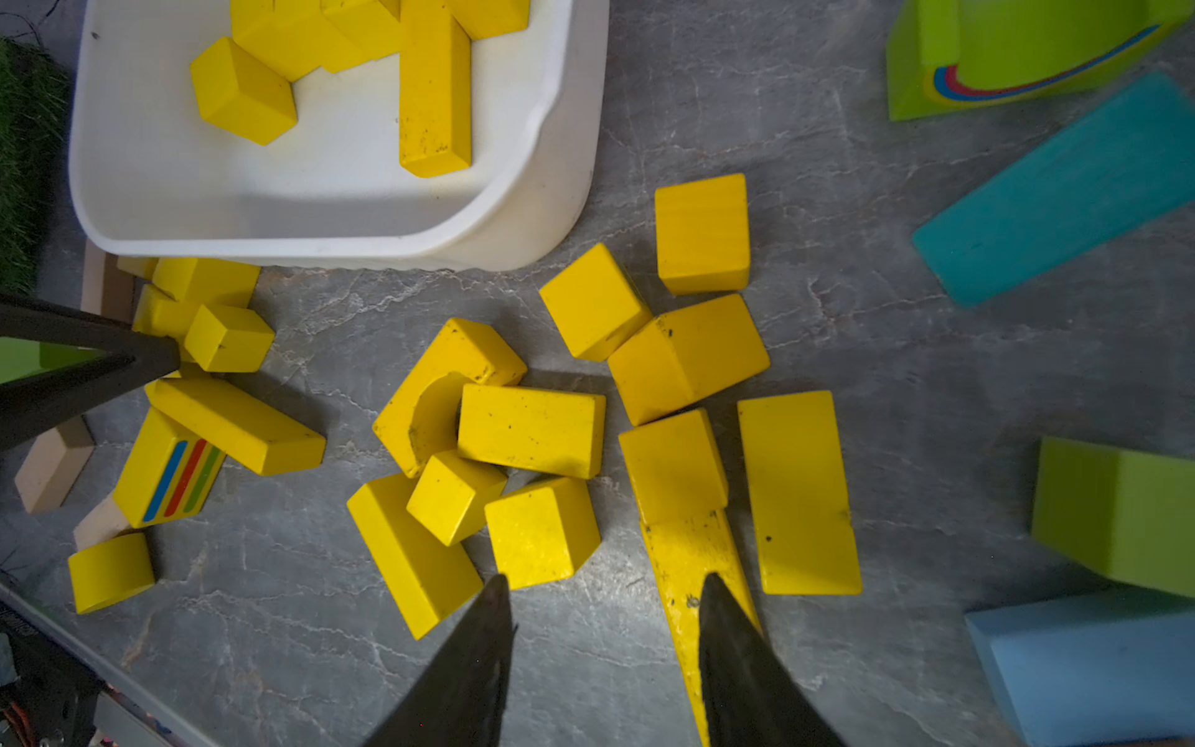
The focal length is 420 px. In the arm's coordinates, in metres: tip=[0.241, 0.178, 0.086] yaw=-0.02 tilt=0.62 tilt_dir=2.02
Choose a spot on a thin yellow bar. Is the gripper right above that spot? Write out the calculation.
Thin yellow bar: at (679, 555)
Where the gripper would land: (653, 528)
Offset right in the picture ≈ 0.009 m
Offset up in the picture ≈ -0.008 m
Picture right, in the arm's axes = (cos(yaw), sin(yaw)) = (cos(-0.02), sin(-0.02)) = (1.000, -0.020)
Picture up, in the arm's axes = (-sin(yaw), cos(yaw)) = (0.020, 1.000)
Move = offset right × picture right + offset up × picture up = 0.009 × (1.000, -0.020) + (-0.008) × (0.020, 1.000) = (0.009, -0.008) m
Goal = tip + move = (0.241, 0.178) + (0.009, -0.008) = (0.250, 0.170) m
Length of the move = √(0.009² + (-0.008)²) = 0.012 m
Lined up (within 0.02 m)? 0.012 < 0.02, so yes
